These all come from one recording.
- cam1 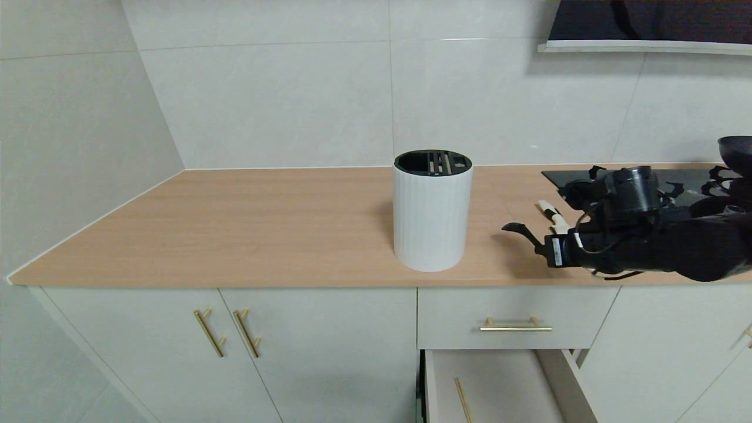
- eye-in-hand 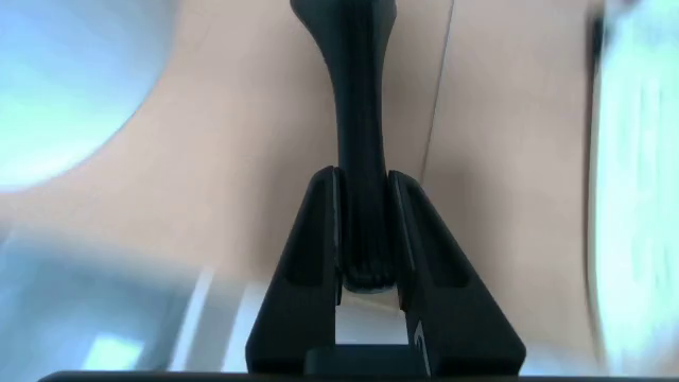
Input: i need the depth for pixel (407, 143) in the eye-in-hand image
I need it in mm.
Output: 185 millimetres
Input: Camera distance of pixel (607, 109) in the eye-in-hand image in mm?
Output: 169 millimetres
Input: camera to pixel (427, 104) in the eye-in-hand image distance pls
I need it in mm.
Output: 192 millimetres
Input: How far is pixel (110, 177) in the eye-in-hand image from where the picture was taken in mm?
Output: 191 millimetres
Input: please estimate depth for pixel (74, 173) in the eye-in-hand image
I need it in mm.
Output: 193 millimetres
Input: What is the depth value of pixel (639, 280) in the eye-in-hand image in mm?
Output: 153 millimetres
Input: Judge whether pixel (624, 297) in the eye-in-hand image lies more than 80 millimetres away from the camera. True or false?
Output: true
